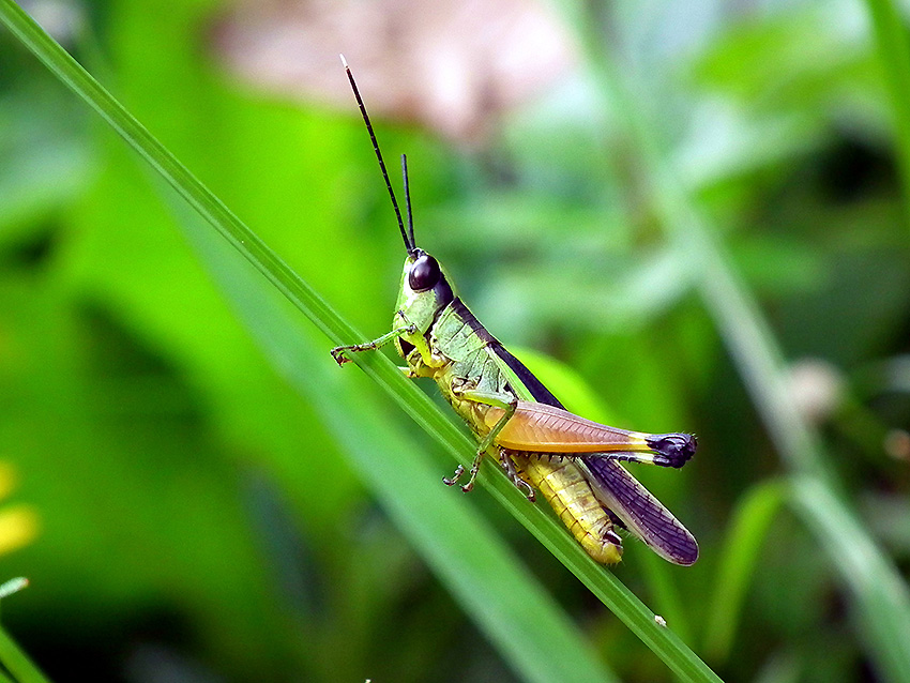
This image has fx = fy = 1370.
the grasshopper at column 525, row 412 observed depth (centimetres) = 10
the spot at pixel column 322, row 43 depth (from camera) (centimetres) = 14
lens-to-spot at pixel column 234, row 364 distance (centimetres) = 14
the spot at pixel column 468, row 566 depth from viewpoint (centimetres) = 10
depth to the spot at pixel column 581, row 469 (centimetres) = 10
